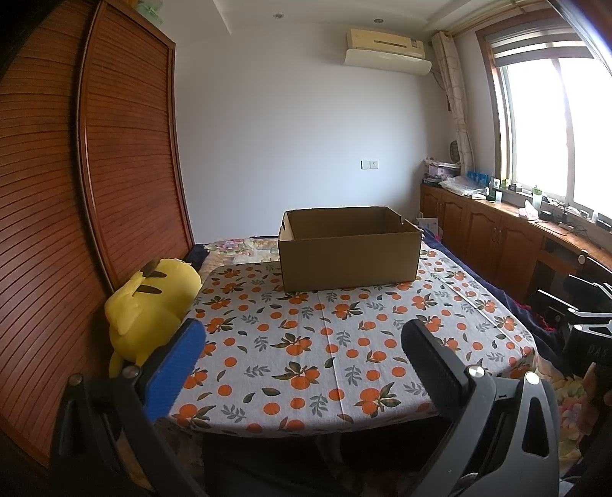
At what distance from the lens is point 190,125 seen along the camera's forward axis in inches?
71.45

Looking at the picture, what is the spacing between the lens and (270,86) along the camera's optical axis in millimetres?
1743

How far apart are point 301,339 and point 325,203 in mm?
1987

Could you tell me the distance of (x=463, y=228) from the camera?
1.60m

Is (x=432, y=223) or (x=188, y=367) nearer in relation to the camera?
(x=188, y=367)

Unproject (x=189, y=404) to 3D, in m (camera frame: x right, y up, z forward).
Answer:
(-0.157, -0.208, 0.245)

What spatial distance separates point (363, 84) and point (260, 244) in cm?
179.8

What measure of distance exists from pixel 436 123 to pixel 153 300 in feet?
9.02

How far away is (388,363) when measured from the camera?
30.5 centimetres

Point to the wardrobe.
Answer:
(77, 191)

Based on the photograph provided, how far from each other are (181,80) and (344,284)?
8.028 feet

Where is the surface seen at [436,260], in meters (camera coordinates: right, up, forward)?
(0.367, -0.022, 0.581)

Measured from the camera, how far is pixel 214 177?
2.05 metres

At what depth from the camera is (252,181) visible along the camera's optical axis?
2103mm

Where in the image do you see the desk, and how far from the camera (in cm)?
[306,356], 33.5 cm

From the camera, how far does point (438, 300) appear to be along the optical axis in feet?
1.39

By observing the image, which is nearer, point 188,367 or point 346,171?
point 188,367

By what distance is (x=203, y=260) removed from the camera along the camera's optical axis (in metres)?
1.14

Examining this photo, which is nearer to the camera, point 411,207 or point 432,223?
point 432,223
